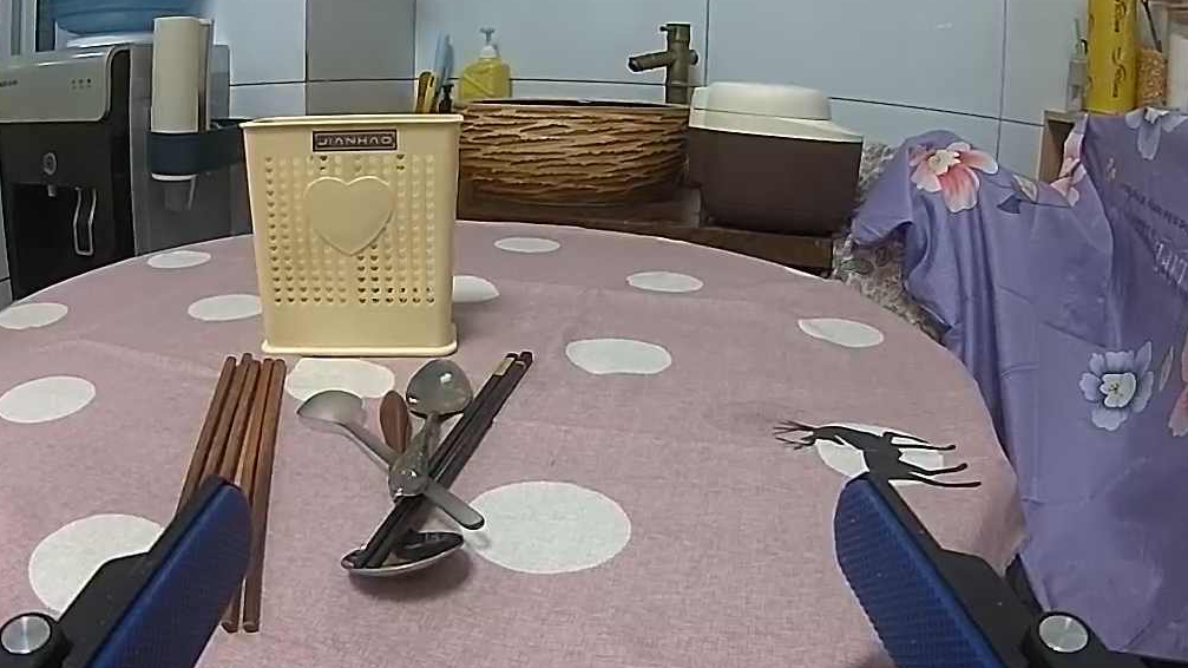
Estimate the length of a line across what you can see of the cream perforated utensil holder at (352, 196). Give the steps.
Actual span ≈ 13.0 cm
Edges: (255, 235), (453, 235)
Apparent span = 453 − 255 = 198 px
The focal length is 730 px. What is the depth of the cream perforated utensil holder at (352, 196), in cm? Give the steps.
Distance from the camera = focal length × actual span / apparent span = 730 × 13.0 / 198 = 47.9 cm
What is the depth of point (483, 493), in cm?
31.6
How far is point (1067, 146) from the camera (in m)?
0.97
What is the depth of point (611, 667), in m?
0.21
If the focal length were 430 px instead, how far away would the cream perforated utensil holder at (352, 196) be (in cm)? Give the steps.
Distance from the camera = focal length × actual span / apparent span = 430 × 13.0 / 198 = 28.2 cm
